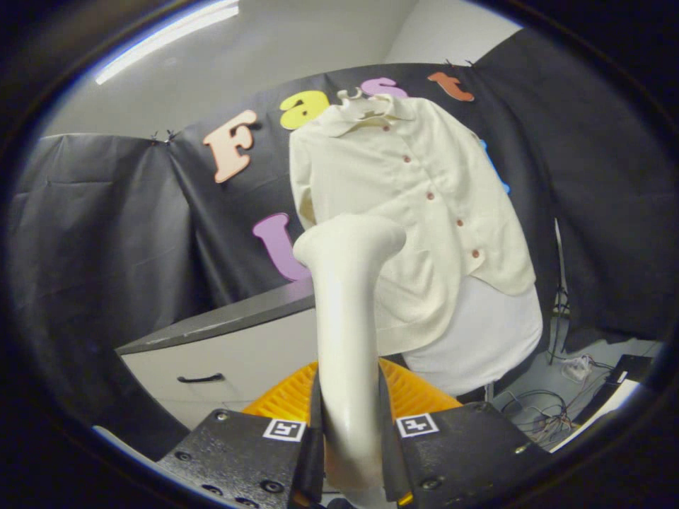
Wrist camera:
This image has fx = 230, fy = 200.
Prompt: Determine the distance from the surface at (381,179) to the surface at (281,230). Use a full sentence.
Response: Measured point to point, the surface at (381,179) and the surface at (281,230) are 47.0 centimetres apart.

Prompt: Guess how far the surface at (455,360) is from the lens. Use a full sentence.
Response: Relative to the camera, the surface at (455,360) sits at a depth of 37.2 centimetres.

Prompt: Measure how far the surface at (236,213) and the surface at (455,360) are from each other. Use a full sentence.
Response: In the real scene, the surface at (236,213) and the surface at (455,360) are separated by 85.5 centimetres, point to point.

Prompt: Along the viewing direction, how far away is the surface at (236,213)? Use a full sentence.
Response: Relative to the camera, the surface at (236,213) sits at a depth of 79.5 centimetres.

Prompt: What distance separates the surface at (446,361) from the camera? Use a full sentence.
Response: The camera depth at the surface at (446,361) is 37.5 centimetres.

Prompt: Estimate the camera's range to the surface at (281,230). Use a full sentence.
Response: The camera is separated from the surface at (281,230) by 78.9 centimetres.

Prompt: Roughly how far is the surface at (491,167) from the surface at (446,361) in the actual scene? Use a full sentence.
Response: The actual distance between the surface at (491,167) and the surface at (446,361) is close to 49.0 centimetres.

